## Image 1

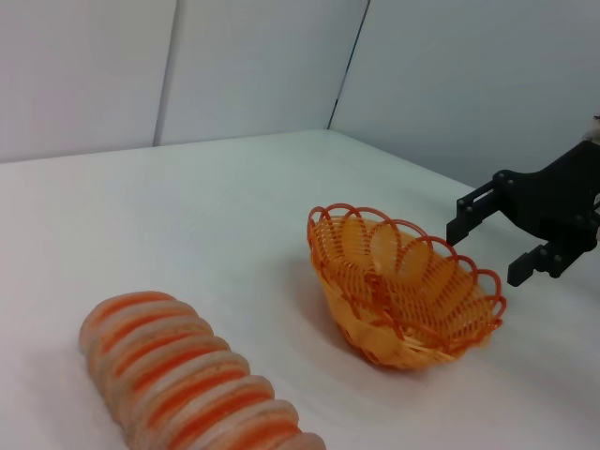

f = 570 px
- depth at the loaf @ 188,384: 9.3 inches
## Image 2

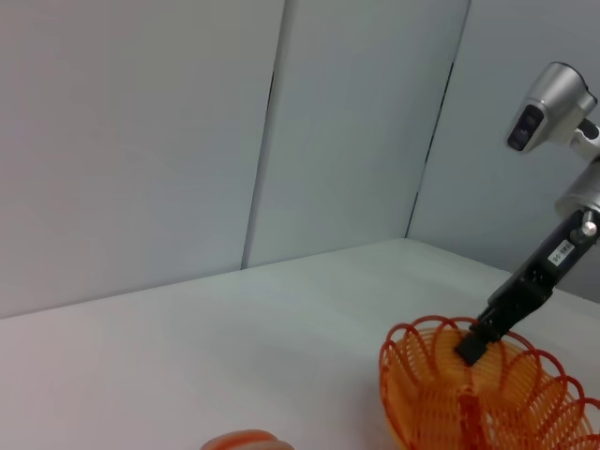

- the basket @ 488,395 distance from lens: 16.0 inches
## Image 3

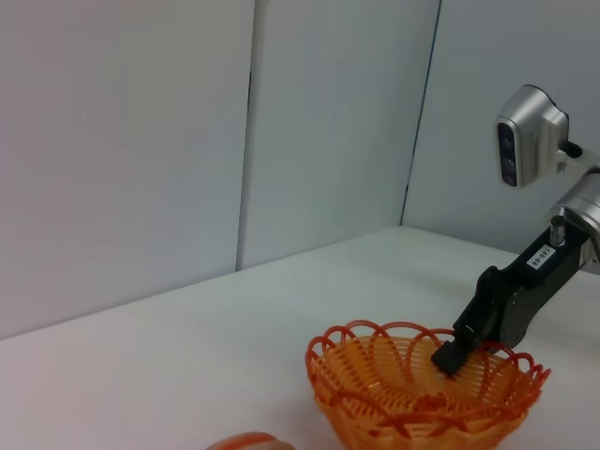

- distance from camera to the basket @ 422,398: 14.8 inches
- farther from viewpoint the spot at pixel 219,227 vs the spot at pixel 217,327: the spot at pixel 219,227
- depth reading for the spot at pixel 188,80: 19.5 inches
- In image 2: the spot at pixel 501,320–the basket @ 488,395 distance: 2.2 inches
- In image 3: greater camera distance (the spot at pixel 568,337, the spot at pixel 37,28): the spot at pixel 568,337
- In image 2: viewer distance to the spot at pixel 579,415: 14.8 inches
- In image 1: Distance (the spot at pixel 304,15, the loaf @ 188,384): 23.1 inches
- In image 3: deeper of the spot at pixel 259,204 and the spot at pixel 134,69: the spot at pixel 259,204
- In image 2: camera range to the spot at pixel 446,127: 35.0 inches
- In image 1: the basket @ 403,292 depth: 16.8 inches
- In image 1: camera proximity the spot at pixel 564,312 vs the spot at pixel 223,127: the spot at pixel 564,312
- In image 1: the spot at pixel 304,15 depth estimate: 28.3 inches
